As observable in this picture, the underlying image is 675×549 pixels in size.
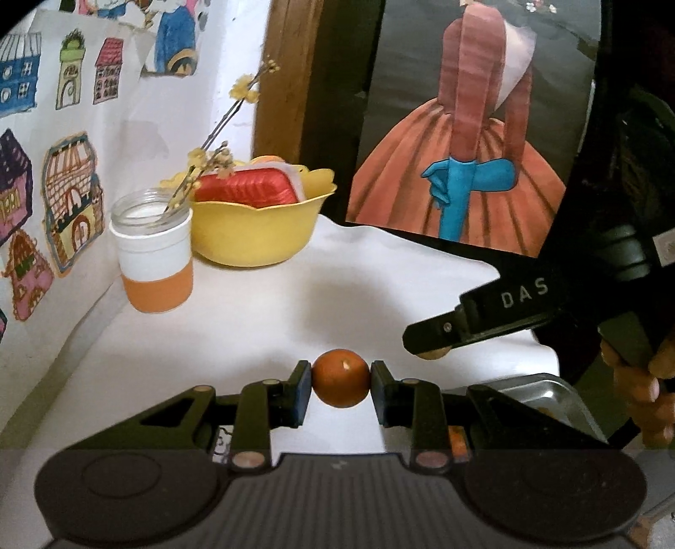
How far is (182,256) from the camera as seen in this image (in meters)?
0.267

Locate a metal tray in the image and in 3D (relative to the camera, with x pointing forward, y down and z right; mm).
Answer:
[544, 390], at (253, 97, 203)

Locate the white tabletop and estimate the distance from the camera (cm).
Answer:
(261, 321), 30.0 cm

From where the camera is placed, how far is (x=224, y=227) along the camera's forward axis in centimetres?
29.9

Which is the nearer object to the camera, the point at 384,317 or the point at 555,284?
the point at 555,284

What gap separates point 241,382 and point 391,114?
0.623 meters

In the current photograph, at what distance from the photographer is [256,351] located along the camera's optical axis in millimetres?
268

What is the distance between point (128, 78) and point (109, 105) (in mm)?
37

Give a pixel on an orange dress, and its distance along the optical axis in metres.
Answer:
[492,213], 0.735 metres

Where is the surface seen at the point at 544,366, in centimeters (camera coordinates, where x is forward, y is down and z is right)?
(29.0, 8.2, 22.9)

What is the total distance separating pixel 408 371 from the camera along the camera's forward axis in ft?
0.905

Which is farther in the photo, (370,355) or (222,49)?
(222,49)

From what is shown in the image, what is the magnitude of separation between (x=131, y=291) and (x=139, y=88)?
20.7 cm

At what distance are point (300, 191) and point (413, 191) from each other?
1.486 feet

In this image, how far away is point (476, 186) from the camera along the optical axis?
2.282 feet

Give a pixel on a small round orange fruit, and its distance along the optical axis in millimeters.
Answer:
(341, 384), 152 millimeters

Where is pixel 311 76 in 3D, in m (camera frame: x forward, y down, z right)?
(0.399, -0.334, -0.045)

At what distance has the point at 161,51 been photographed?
219 mm

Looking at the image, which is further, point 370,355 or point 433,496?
point 370,355

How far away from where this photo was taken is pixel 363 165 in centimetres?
67.6

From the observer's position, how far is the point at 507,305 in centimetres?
10.7
